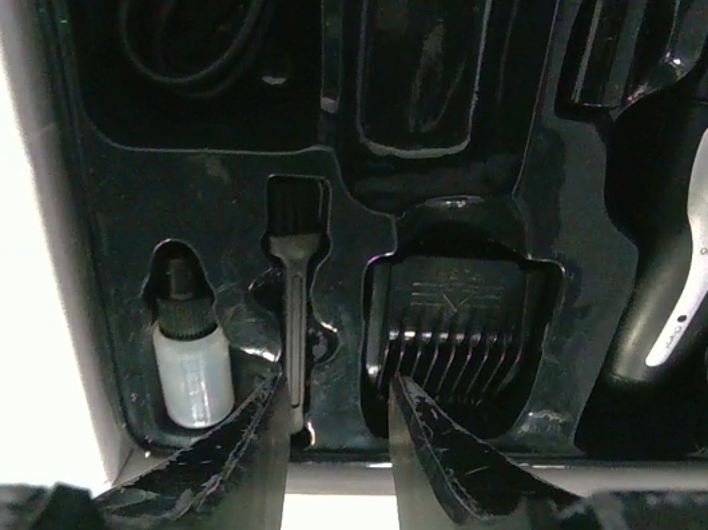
(1) From the camera's view, does putting your hand on the left side of the black-and-silver clipper at (x=705, y=254) and pushing move the black-and-silver clipper at (x=705, y=254) toward the thin stick-brush at (x=294, y=247)?
Solution: no
(2) Which half of the photo would a careless crop have to discard to lose the part of the black moulded tray at (x=104, y=200), right or left?
Solution: left
(3) A horizontal scan of the image sees the black cap at (x=187, y=317) before the black comb attachment at (x=458, y=341). At which edge, left or right, does the scan finish?
Solution: right
(4) Which of the thin stick-brush at (x=294, y=247) or the black-and-silver clipper at (x=705, y=254) would a right-to-left scan of the image pass over second?
Solution: the thin stick-brush
(5) Sliding the black cap at (x=187, y=317) straight sideways in the image until it meets the black comb attachment at (x=458, y=341), which direction would it travel: left or right?
Solution: right
